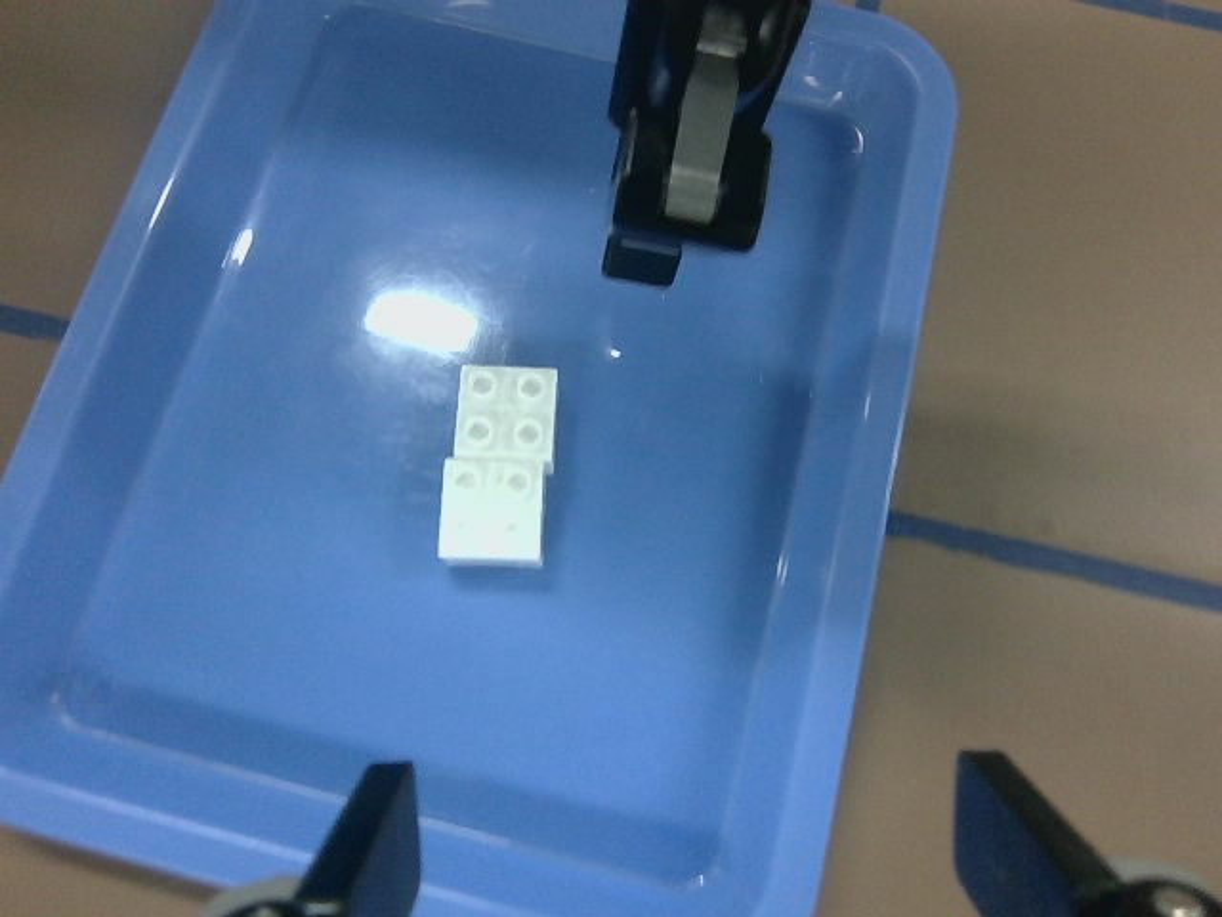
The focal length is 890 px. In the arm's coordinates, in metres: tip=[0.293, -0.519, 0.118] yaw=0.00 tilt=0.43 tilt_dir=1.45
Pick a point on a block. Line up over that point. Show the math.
Block: pixel (489, 526)
Spot straight below the gripper: (634, 765)
Gap right in the picture ≈ -0.045 m
Gap up in the picture ≈ 0.071 m
Picture right, in the arm's axes = (cos(yaw), sin(yaw)) = (cos(0.00), sin(0.00)) = (1.000, 0.000)
Picture up, in the arm's axes = (-sin(yaw), cos(yaw)) = (0.000, 1.000)
Move = gap right * picture right + gap up * picture up = -0.045 * (1.000, 0.000) + 0.071 * (0.000, 1.000) = (-0.045, 0.071) m
Target = tip + move = (0.293, -0.519) + (-0.045, 0.071) = (0.248, -0.448) m
Distance to move = sqrt((-0.045)^2 + 0.071^2) = 0.084 m
Lined up before moving (within 0.02 m)? 0.084 >= 0.02, so no
